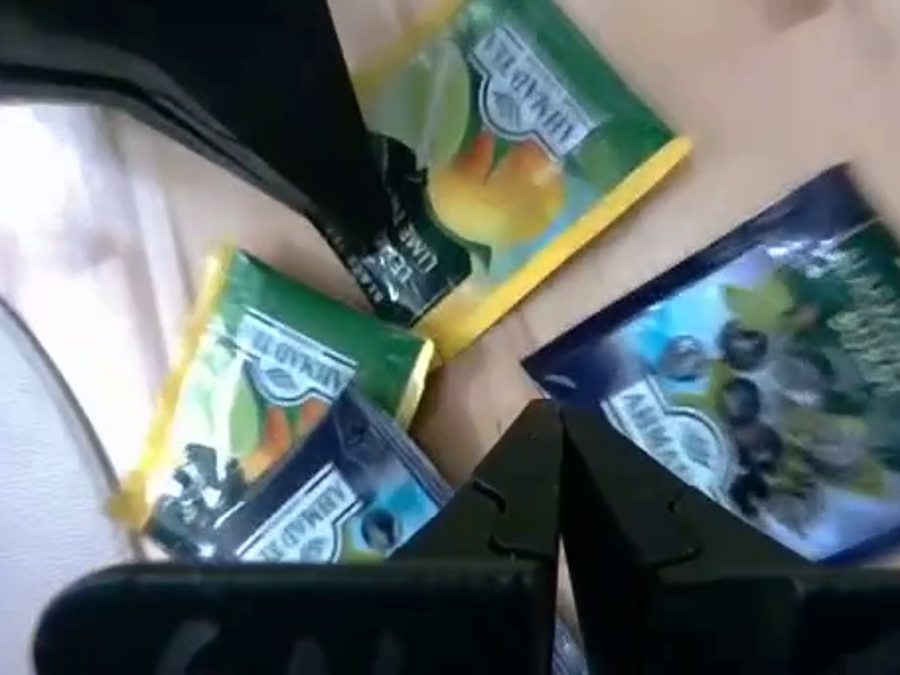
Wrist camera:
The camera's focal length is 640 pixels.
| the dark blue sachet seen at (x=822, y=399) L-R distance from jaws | right 4.6 cm |
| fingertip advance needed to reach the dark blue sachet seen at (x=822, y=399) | 0.7 cm |
